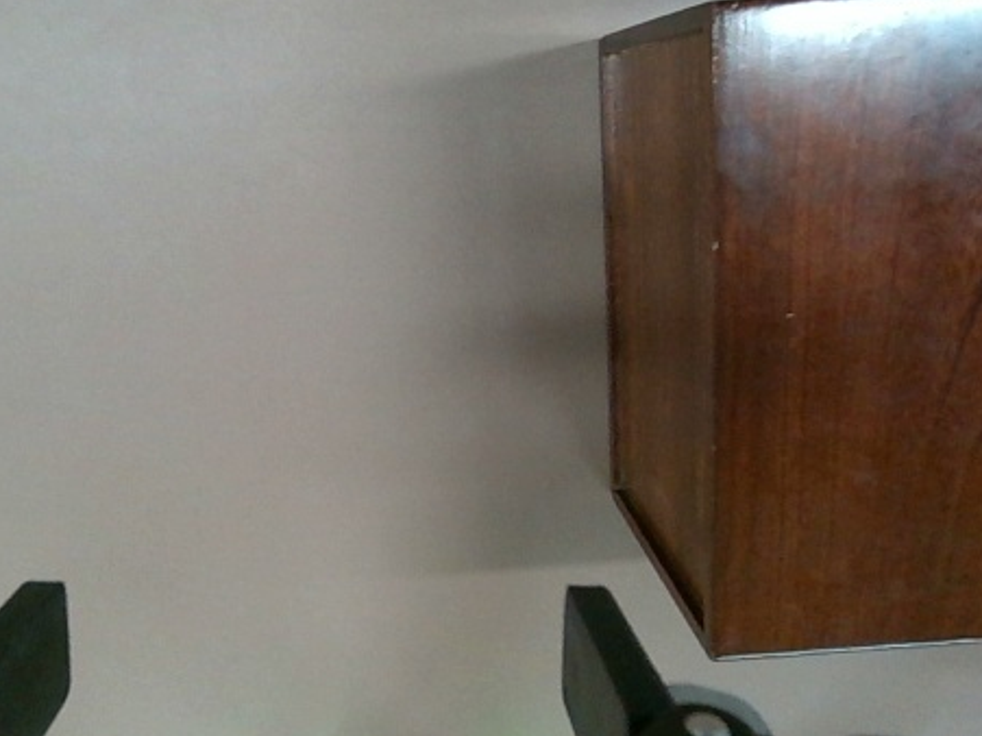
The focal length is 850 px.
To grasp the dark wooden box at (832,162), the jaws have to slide right.
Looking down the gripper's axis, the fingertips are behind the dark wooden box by 250 millimetres.
